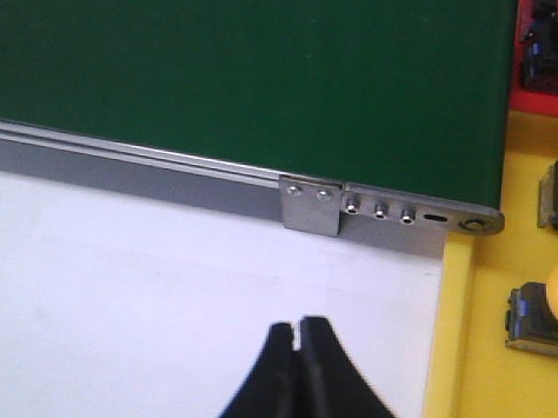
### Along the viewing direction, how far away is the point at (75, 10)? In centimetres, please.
34.0 cm, roughly.

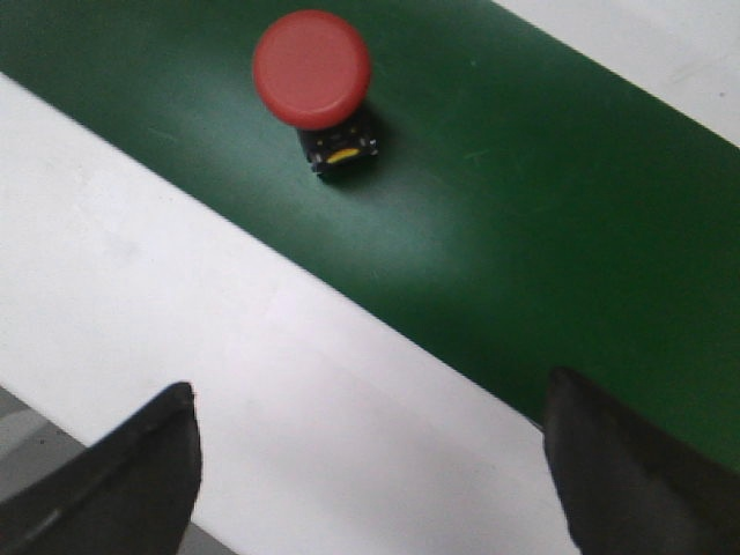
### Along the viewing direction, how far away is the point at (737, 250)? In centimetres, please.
24.6 cm, roughly.

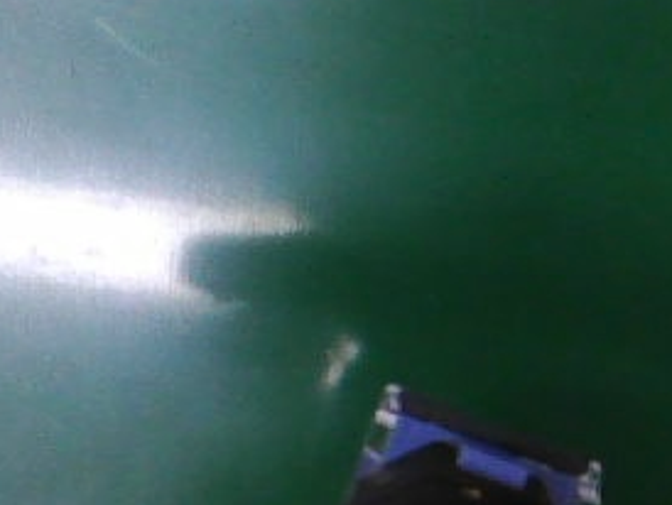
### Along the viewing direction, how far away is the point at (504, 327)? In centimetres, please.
22.1 cm, roughly.

